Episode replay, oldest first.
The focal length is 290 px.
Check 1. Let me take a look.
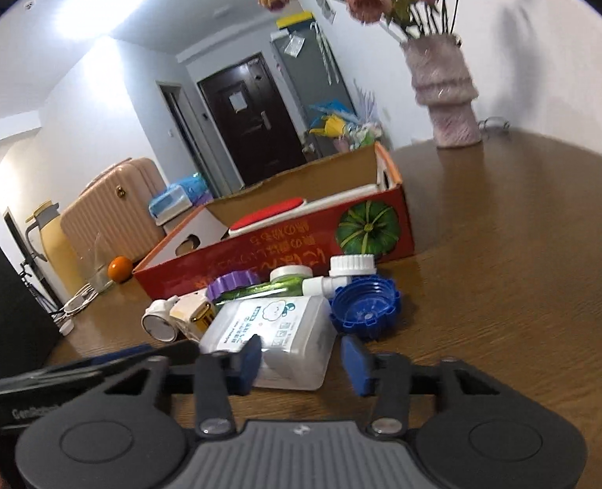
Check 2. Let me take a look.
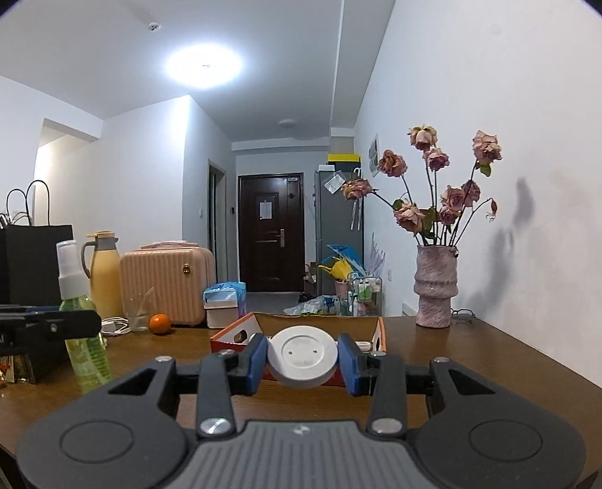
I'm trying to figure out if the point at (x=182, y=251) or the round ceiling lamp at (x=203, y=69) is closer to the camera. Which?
The point at (x=182, y=251)
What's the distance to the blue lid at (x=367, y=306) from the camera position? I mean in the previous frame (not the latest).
Around 8.0 inches
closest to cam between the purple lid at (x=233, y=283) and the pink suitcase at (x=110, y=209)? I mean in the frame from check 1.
The purple lid
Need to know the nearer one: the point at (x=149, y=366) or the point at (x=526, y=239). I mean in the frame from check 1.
The point at (x=149, y=366)
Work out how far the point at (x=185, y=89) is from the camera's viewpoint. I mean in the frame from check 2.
Around 110.7 inches
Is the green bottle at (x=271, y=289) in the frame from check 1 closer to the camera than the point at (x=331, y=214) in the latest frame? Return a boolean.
True
